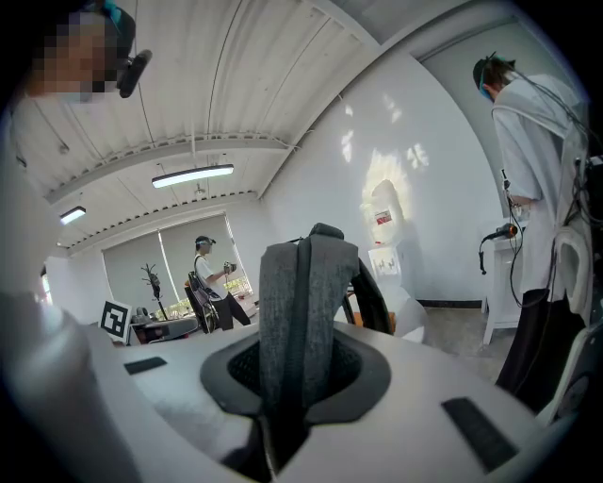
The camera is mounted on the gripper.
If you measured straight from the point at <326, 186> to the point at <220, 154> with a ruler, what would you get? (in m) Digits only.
1.7

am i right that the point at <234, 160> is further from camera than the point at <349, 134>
Yes.

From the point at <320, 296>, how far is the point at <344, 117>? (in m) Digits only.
2.1

